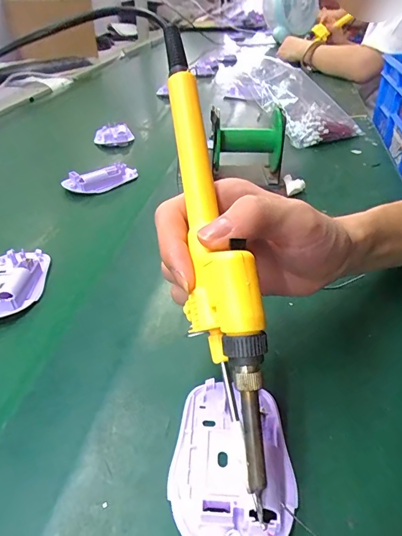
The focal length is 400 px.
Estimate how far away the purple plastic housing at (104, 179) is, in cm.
51.4
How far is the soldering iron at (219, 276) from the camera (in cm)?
19.4
